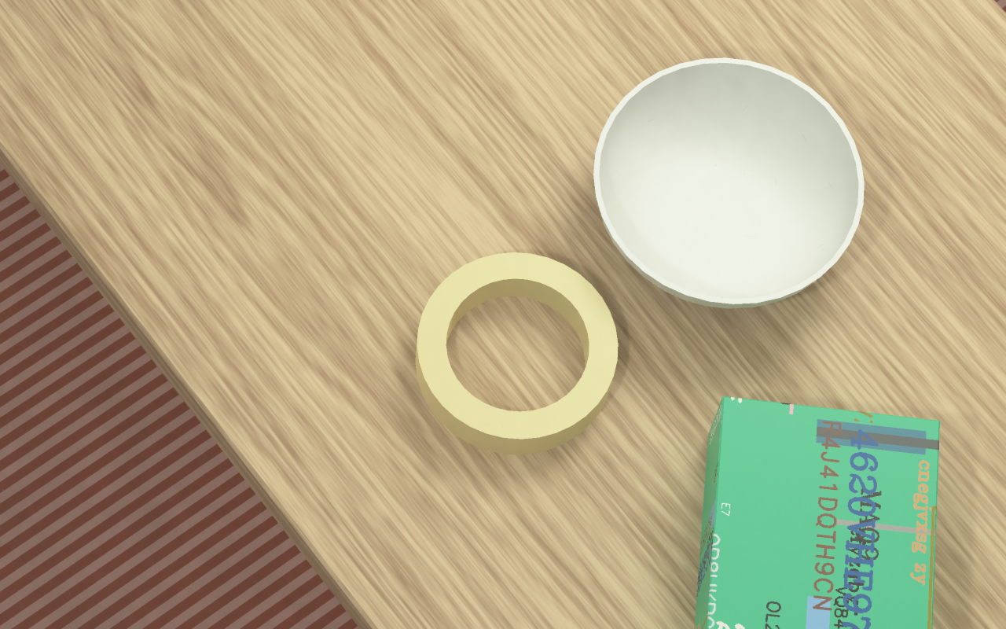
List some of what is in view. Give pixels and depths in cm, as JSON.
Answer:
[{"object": "bowl", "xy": [728, 182], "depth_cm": 158.4}]

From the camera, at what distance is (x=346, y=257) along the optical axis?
1.55 m

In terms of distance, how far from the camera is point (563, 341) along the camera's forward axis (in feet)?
5.07

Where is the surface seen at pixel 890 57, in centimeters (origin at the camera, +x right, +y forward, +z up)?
(22.0, 162.7, 14.6)

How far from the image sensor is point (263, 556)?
2116 mm

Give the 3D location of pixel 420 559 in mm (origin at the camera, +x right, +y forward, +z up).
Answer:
(-43, 1491, -127)

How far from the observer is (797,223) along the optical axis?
157.3 centimetres

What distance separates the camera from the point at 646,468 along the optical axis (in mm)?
1520

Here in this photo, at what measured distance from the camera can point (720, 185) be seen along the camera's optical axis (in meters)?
1.58

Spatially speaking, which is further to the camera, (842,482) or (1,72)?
(1,72)

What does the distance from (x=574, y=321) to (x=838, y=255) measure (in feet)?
0.48

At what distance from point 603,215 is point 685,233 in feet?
0.22

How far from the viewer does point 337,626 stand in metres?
2.10

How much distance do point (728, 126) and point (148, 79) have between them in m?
0.32

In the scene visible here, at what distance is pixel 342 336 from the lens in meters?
1.54

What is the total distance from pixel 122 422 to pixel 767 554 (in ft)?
2.70

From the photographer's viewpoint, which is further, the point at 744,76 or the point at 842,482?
the point at 744,76
